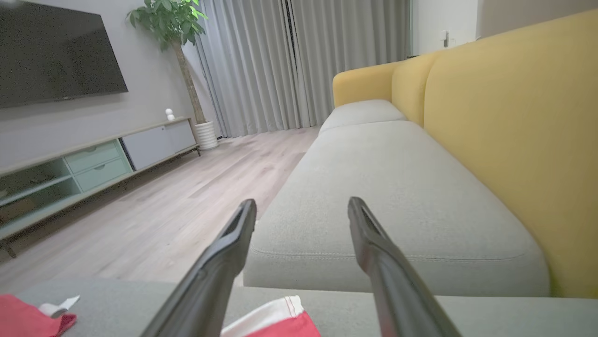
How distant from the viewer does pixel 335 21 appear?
2857 millimetres

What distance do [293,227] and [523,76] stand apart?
1.846ft

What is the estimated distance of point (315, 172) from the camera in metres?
0.732

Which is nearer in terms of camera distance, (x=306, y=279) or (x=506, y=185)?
(x=306, y=279)

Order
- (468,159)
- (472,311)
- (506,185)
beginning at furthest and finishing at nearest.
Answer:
(468,159) → (506,185) → (472,311)

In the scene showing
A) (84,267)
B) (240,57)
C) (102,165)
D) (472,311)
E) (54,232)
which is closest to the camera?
(472,311)

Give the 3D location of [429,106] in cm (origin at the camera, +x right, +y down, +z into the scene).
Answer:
(63.7, -39.8, 112.4)

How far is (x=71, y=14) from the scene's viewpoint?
1788 millimetres

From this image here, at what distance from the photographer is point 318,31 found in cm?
295.0

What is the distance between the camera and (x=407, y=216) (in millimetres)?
448

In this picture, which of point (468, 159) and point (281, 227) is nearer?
point (281, 227)

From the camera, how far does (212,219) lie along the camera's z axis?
1331mm

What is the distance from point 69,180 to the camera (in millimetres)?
1623

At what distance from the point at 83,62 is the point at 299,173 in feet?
7.852

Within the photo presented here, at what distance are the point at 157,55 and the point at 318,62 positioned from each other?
6.581 ft

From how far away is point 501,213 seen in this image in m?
0.433

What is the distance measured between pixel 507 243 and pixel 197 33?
3.327 meters

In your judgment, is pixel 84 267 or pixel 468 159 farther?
pixel 84 267

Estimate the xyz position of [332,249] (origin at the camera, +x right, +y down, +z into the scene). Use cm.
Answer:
(6.3, 11.7, 43.6)

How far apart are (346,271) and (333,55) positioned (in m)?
3.236

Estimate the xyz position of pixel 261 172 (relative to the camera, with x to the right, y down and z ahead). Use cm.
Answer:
(-31.7, -12.1, 191.7)

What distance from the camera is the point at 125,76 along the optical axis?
2.326 meters

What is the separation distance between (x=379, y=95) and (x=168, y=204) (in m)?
2.120
